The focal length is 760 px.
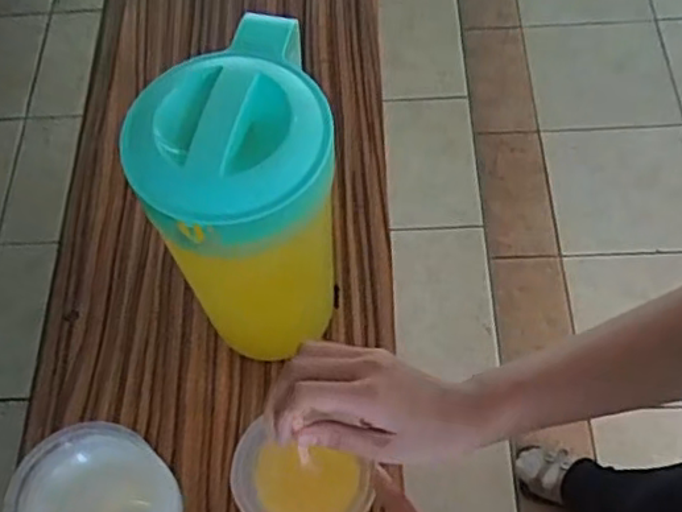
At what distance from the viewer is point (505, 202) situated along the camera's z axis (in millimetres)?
1467

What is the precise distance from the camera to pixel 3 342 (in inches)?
51.66

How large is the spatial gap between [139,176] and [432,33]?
125.2 cm

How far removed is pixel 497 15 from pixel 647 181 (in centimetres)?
49.3

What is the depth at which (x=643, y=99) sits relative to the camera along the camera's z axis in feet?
5.128

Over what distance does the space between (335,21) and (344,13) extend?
0.016 meters

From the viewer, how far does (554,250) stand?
56.45 inches

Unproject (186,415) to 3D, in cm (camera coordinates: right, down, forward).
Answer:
(-12.3, 12.7, 60.6)

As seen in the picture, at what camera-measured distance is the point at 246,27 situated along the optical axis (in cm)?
47.9

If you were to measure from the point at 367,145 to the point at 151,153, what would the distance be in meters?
0.355

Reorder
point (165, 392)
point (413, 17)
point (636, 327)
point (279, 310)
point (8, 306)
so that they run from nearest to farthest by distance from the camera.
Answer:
point (636, 327)
point (279, 310)
point (165, 392)
point (8, 306)
point (413, 17)

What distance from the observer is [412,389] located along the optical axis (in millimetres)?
436

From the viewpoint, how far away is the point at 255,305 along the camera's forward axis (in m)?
0.553

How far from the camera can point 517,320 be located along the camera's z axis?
52.75 inches

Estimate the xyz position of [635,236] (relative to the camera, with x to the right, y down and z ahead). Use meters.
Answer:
(0.547, -0.035, 1.431)

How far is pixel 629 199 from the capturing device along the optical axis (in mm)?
1470

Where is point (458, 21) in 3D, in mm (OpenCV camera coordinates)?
(246, -492, 1617)

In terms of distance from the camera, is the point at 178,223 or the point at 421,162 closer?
the point at 178,223

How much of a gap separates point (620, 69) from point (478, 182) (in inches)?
17.45

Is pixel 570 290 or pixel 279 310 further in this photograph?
pixel 570 290

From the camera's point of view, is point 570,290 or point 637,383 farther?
point 570,290

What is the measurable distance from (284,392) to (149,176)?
0.141 m

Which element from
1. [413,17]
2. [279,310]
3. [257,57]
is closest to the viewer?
[257,57]
